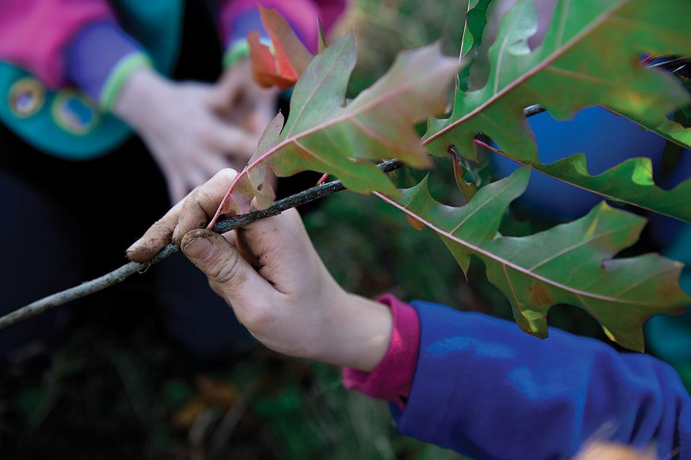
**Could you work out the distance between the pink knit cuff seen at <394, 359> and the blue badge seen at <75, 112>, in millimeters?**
~355 mm

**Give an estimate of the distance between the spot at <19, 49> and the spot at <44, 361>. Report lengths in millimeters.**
~358 mm

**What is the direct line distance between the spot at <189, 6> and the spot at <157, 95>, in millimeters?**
~121 mm

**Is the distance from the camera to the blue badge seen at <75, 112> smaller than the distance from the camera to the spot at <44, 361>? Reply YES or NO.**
YES

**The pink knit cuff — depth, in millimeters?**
~436 mm

